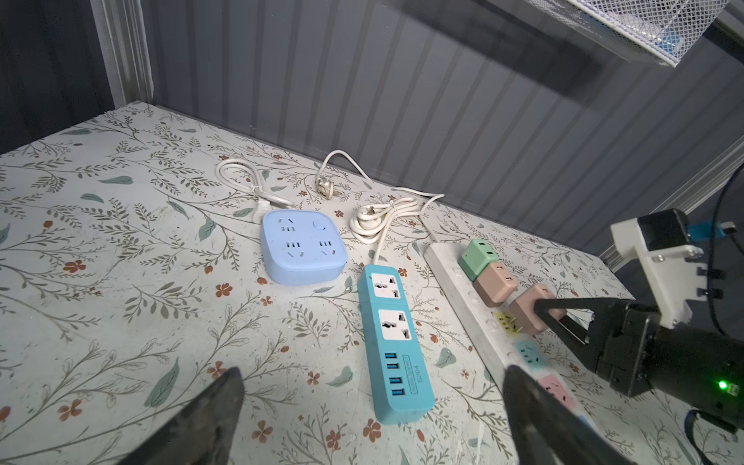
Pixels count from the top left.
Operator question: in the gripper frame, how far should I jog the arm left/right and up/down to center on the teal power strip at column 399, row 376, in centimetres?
The sideways and vertical offset from the gripper's axis to the teal power strip at column 399, row 376 is 2.7 centimetres to the right and 13.7 centimetres down.
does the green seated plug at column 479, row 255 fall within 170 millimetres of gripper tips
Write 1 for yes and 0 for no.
0
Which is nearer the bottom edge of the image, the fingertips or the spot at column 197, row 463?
The spot at column 197, row 463 is nearer the bottom of the image than the fingertips.
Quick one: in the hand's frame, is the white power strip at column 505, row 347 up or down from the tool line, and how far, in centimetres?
You'd move 17.2 centimetres down.
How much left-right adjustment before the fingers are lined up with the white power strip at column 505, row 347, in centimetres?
Around 16.4 centimetres to the right.
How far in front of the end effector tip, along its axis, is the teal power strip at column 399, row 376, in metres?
0.102 metres along the approach axis.
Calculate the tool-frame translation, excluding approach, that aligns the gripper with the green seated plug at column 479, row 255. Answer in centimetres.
The gripper should go 15.6 centimetres to the right and 10.8 centimetres down.
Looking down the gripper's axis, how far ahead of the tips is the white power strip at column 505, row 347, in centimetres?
16.2 centimetres or so.
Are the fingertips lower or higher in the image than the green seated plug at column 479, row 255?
The fingertips are lower in the image.
